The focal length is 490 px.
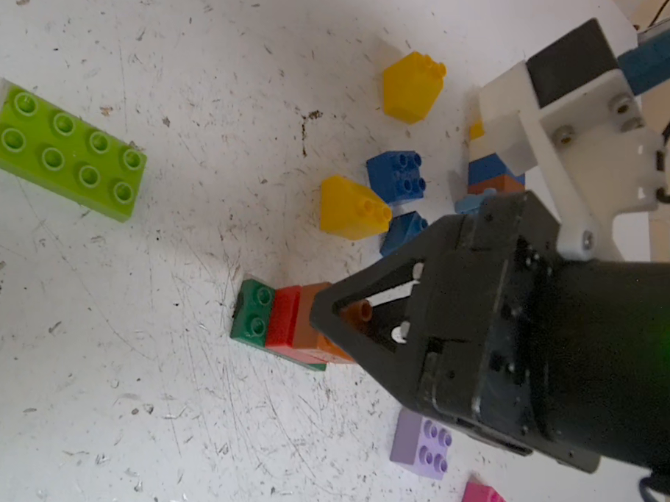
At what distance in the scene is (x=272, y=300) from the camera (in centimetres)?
26.5

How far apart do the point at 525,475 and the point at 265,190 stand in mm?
324

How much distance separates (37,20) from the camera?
0.211 m

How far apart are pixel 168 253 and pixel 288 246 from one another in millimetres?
79

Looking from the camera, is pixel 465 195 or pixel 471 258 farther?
pixel 465 195

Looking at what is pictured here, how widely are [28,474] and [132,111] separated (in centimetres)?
16.4

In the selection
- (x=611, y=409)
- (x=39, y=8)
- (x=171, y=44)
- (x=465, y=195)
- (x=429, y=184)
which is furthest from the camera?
(x=465, y=195)

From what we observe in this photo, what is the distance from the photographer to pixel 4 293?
180 mm

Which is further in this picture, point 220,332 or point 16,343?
point 220,332

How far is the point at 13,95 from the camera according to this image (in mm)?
189

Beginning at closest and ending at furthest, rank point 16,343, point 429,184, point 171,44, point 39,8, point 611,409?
1. point 611,409
2. point 16,343
3. point 39,8
4. point 171,44
5. point 429,184

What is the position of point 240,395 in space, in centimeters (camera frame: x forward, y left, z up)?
(25.2, 5.1, -7.3)

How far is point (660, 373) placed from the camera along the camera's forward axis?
0.137 m

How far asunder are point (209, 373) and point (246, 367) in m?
0.024

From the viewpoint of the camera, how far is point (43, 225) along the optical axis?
0.645ft

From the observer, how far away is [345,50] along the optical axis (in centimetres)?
36.0

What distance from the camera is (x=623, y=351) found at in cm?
14.4

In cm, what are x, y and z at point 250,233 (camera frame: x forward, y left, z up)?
(27.5, 5.0, 0.9)

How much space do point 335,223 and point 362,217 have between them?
0.70 inches

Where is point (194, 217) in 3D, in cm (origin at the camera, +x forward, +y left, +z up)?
(25.1, 7.5, 1.6)

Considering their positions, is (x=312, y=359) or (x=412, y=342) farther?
(x=312, y=359)

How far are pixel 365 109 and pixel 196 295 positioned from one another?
0.620 feet

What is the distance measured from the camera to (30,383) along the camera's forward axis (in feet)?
0.594
